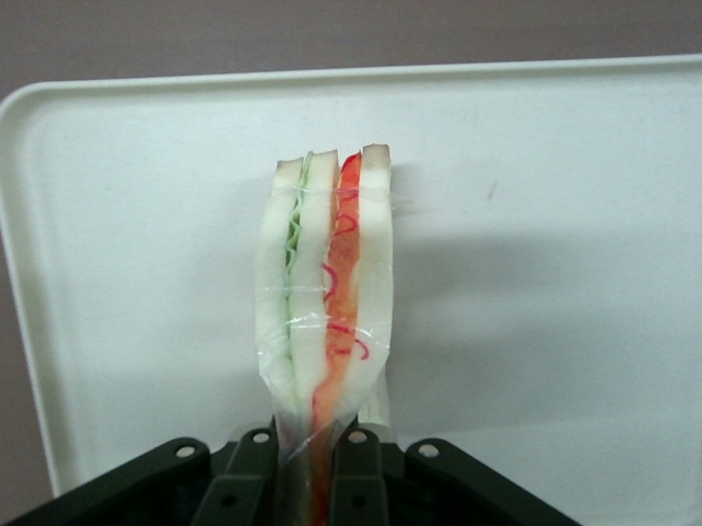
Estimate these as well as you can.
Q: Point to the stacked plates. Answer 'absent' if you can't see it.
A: absent
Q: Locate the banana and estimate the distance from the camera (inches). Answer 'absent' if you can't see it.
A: absent
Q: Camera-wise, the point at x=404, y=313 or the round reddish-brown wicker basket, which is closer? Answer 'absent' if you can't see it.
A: absent
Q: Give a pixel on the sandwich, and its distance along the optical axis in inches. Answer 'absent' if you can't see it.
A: x=326, y=296, 4.9 inches
